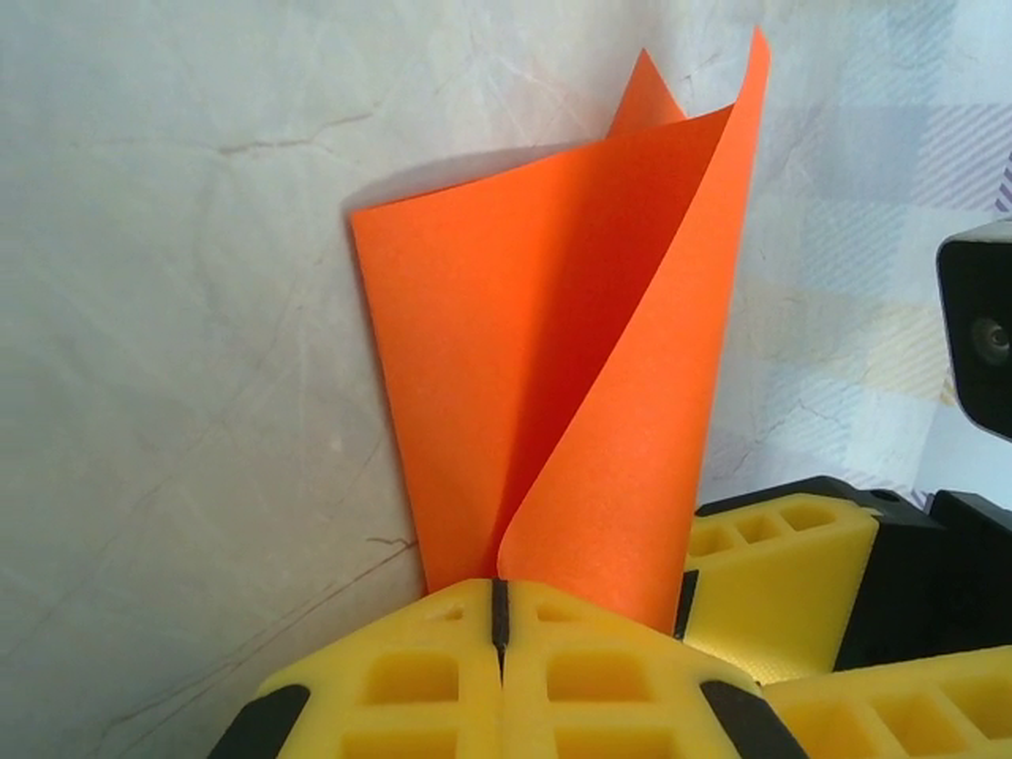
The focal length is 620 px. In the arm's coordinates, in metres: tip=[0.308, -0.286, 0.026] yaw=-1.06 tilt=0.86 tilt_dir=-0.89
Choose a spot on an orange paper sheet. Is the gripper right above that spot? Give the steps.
Orange paper sheet: pixel (549, 293)
Where the gripper would land: (463, 594)
Gap right in the picture: about 0.012 m
Gap up in the picture: about 0.047 m
Picture right, in the arm's axes = (cos(yaw), sin(yaw)) = (cos(-1.06), sin(-1.06)) = (0.489, -0.872)
Picture up, in the arm's axes = (-sin(yaw), cos(yaw)) = (0.872, 0.489)
Move = gap right * picture right + gap up * picture up = 0.012 * (0.489, -0.872) + 0.047 * (0.872, 0.489) = (0.047, 0.013) m
Target = tip + move = (0.308, -0.286) + (0.047, 0.013) = (0.355, -0.273) m
Length of the move = sqrt(0.047^2 + 0.013^2) = 0.049 m
Lined up (within 0.02 m)? 0.049 >= 0.02, so no
